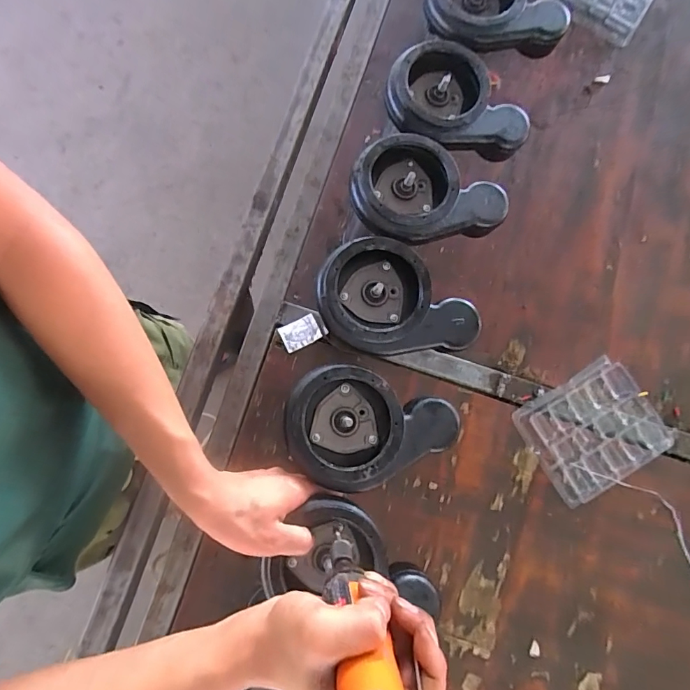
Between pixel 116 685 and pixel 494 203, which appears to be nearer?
pixel 116 685

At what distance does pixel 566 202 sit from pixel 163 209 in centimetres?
129.8

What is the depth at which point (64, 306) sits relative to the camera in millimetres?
270

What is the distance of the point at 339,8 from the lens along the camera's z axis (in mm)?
717

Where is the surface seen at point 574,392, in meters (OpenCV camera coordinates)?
(0.315, 0.064, 0.630)

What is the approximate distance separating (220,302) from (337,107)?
37.7 cm

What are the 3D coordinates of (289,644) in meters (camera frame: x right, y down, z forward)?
(-0.035, 0.179, 0.256)

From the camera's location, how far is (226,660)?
26.9 cm

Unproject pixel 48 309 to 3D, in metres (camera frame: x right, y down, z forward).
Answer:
(-0.205, -0.024, 0.268)

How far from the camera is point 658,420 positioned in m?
0.651

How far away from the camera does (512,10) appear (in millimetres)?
521

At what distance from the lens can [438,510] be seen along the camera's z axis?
60.4cm

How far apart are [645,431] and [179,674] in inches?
25.63

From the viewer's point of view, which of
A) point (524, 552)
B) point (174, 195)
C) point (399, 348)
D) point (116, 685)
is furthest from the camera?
point (174, 195)

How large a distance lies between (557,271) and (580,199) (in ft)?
0.475

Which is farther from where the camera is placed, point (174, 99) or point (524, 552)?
point (174, 99)

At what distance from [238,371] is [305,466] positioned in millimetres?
235

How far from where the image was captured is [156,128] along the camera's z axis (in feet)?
4.828

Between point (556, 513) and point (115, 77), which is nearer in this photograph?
point (556, 513)

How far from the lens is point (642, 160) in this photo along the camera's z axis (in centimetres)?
70.9

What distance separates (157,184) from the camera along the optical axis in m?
1.457

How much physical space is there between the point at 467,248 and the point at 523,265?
3.24 inches

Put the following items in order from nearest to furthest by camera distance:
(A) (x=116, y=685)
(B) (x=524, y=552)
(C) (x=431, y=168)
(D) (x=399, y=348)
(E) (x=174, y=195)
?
(A) (x=116, y=685) < (D) (x=399, y=348) < (C) (x=431, y=168) < (B) (x=524, y=552) < (E) (x=174, y=195)
